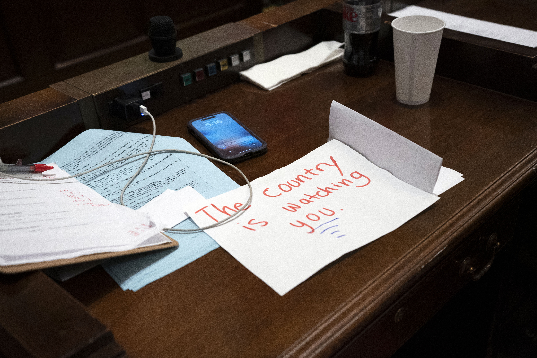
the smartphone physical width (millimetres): 68
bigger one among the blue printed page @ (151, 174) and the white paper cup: blue printed page
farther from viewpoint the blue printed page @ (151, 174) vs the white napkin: white napkin
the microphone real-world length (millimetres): 79
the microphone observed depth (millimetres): 1151
